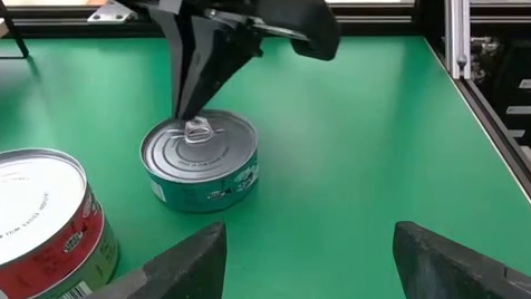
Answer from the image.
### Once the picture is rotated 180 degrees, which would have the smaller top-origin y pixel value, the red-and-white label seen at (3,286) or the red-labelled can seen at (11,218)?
the red-and-white label

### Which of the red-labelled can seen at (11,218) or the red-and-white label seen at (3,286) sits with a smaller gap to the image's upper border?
the red-labelled can

